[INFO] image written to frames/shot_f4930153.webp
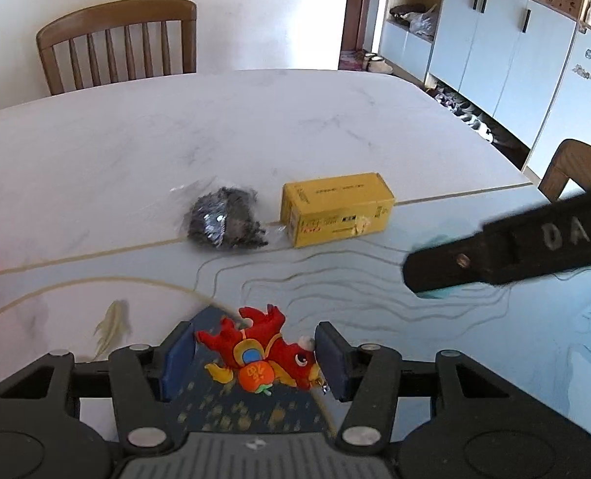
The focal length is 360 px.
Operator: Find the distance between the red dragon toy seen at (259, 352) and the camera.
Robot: 5.6 inches
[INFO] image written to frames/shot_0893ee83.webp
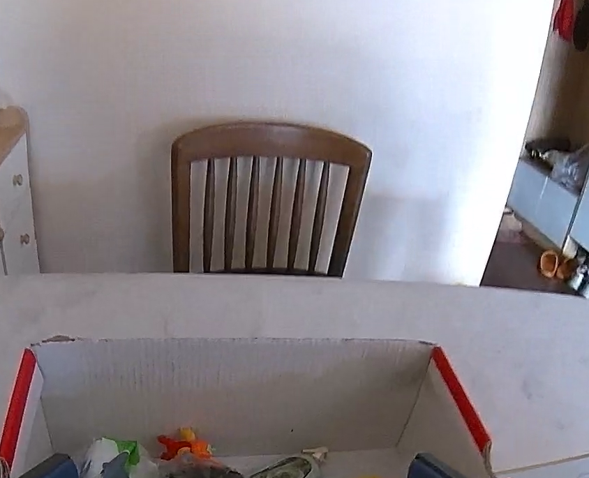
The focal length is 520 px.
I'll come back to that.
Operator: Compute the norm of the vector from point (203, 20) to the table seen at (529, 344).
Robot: 35.5 inches
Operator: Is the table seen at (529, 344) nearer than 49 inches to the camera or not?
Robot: yes
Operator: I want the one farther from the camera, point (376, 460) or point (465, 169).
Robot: point (465, 169)
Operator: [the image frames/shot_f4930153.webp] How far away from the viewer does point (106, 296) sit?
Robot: 7.7 inches
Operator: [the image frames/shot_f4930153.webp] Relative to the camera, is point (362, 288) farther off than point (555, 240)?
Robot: yes
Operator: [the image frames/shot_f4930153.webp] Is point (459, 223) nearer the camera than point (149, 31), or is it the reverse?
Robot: point (459, 223)
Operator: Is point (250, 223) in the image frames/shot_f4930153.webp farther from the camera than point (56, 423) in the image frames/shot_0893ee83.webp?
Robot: no
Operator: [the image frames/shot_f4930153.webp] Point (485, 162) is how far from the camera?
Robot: 14.0 inches
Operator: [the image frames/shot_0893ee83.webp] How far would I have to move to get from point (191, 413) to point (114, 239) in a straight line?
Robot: 38.3 inches
